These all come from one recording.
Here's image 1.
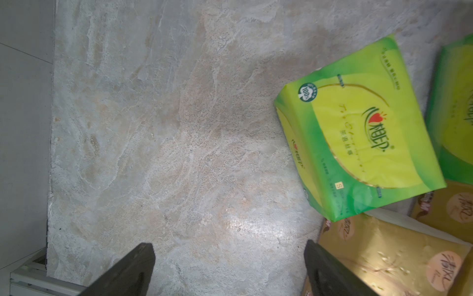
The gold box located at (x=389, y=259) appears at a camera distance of 14 cm.
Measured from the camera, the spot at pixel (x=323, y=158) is 15 cm away.
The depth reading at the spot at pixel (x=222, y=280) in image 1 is 24 cm.
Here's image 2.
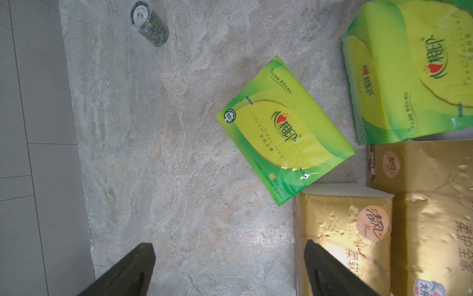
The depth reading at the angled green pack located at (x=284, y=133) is 18 cm.
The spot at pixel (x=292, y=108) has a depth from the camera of 18 cm.
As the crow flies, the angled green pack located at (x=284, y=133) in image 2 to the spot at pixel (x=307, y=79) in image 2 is 11 cm.
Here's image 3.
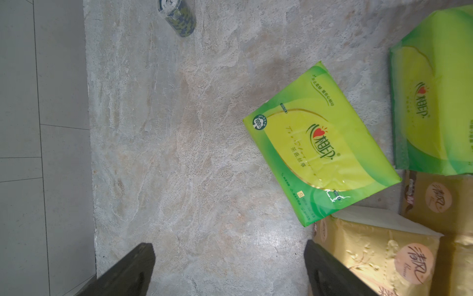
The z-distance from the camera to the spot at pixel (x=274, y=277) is 24 cm.
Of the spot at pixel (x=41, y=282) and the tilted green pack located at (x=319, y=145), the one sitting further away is the spot at pixel (x=41, y=282).
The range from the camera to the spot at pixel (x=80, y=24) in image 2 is 33 cm.
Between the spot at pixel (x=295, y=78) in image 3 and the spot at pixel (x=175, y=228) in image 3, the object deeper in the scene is the spot at pixel (x=175, y=228) in image 3.
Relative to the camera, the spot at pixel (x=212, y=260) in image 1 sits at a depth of 24 cm.
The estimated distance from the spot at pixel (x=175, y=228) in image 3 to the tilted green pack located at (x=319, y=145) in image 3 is 25 cm.
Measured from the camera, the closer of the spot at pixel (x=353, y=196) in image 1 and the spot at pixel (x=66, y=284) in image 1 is the spot at pixel (x=353, y=196) in image 1.
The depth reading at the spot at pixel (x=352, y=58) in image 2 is 19 cm.
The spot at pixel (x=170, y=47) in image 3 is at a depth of 28 cm.
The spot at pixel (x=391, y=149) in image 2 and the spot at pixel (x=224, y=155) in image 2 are 20 cm apart.
